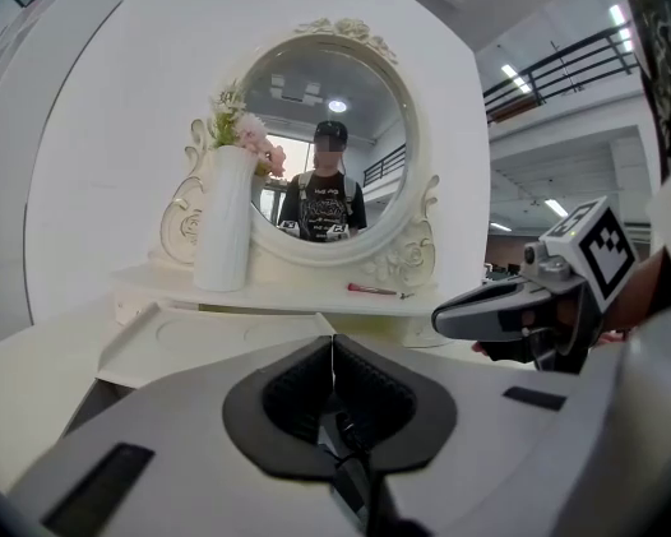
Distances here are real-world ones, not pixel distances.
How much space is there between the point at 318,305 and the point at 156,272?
308mm

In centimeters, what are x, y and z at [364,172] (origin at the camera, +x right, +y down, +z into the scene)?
(7.3, -24.0, 44.3)

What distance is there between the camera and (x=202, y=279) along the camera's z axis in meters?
0.27

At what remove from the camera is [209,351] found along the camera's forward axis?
0.17 metres

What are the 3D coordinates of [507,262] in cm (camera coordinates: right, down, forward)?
(455.2, -5.2, 414.8)

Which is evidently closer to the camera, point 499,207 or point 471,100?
point 471,100

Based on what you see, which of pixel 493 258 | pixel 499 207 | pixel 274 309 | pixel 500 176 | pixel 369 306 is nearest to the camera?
pixel 274 309

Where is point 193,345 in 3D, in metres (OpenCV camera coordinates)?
(-0.146, 0.083, 0.169)

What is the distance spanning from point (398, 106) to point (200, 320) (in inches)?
26.30

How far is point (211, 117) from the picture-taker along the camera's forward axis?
22.1cm

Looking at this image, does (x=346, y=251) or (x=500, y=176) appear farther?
(x=500, y=176)

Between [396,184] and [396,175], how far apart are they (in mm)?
26

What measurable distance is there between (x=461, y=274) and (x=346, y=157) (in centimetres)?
51.4

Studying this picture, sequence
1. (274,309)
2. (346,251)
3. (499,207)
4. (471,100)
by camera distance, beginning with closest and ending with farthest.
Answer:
(274,309) → (346,251) → (471,100) → (499,207)

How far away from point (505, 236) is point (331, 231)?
5.99m

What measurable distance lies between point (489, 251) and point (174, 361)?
6352 mm

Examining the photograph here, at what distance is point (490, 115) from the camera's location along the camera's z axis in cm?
202.2

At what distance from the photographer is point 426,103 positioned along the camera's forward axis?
1.388 ft

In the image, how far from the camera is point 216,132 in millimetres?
236

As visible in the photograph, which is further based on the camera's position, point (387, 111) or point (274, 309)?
point (387, 111)

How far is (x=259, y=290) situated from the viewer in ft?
1.12

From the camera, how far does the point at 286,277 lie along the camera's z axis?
408mm

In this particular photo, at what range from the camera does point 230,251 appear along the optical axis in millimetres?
278
